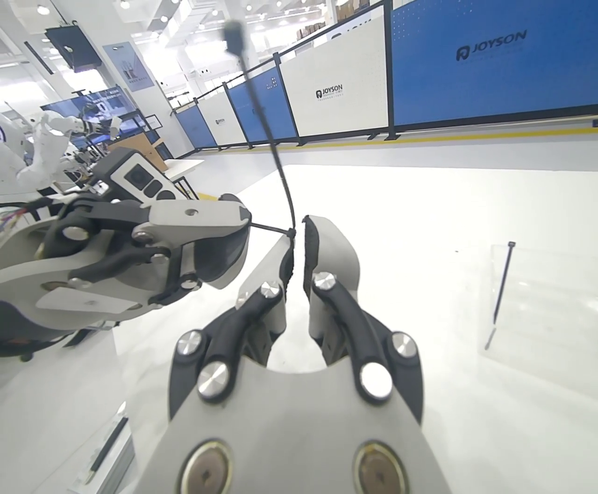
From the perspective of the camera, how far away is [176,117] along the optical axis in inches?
173.02

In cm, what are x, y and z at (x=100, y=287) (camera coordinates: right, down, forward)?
(-10.5, 2.6, 10.6)

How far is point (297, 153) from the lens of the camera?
9.202ft

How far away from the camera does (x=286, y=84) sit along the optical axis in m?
2.656

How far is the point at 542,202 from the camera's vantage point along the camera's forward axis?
0.272 m

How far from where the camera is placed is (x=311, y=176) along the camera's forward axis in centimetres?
57.1

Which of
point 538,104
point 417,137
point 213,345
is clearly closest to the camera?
point 213,345

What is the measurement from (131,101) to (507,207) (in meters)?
5.535

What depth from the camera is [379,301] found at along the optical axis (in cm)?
23.9

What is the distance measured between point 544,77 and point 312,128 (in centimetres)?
211.1

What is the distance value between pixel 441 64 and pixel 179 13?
5202mm

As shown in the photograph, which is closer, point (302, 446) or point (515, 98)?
point (302, 446)

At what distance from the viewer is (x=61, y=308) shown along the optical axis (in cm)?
11.0

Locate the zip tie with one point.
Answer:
[274,149]

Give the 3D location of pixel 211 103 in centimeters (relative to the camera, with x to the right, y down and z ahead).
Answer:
(-162.8, -237.2, 369.8)

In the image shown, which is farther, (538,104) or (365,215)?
(538,104)

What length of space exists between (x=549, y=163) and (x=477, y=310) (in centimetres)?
180.7

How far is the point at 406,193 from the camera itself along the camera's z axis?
37.7 centimetres
